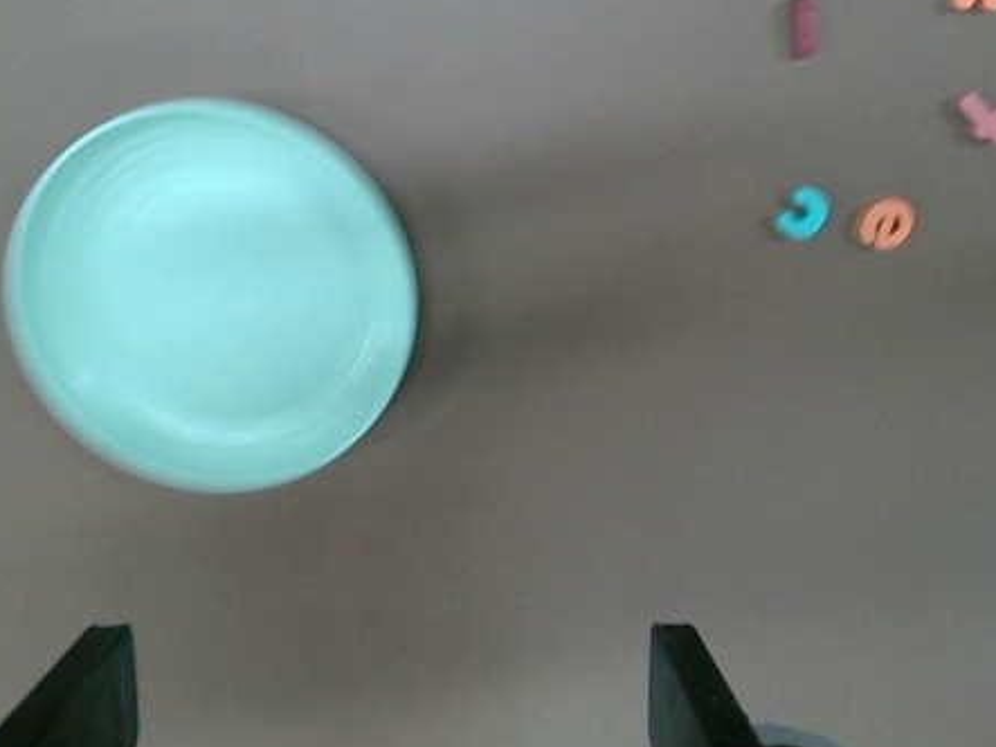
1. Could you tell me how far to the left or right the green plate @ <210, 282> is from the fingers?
left 4.4 inches
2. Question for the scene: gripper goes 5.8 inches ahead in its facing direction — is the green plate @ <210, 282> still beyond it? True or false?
true
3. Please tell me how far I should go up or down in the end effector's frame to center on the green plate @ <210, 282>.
up 2.1 inches
